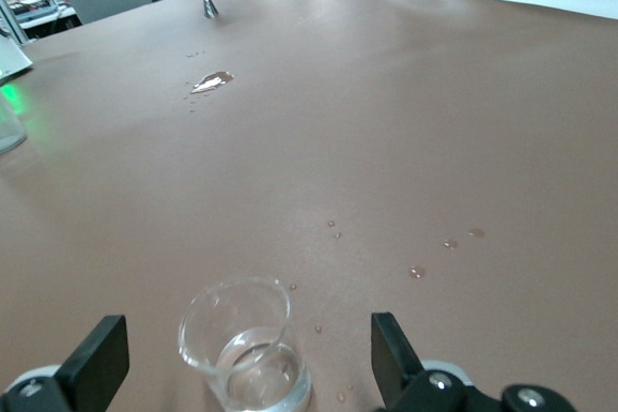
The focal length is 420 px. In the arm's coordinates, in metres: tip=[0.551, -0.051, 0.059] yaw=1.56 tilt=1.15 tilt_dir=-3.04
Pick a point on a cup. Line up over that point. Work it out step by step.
Cup: pixel (236, 336)
Going straight down, the gripper lands at: (288, 403)
Gap right in the picture ≈ -0.028 m
Gap up in the picture ≈ 0.044 m
Picture right, in the arm's axes = (cos(yaw), sin(yaw)) = (cos(1.56), sin(1.56)) = (0.011, 1.000)
Picture up, in the arm's axes = (-sin(yaw), cos(yaw)) = (-1.000, 0.011)
Move = gap right × picture right + gap up × picture up = -0.028 × (0.011, 1.000) + 0.044 × (-1.000, 0.011) = (-0.044, -0.028) m
Goal = tip + move = (0.551, -0.051) + (-0.044, -0.028) = (0.507, -0.079) m
Length of the move = √((-0.044)² + (-0.028)²) = 0.052 m
Lined up before moving (within 0.02 m)? 0.052 ≥ 0.02, so no
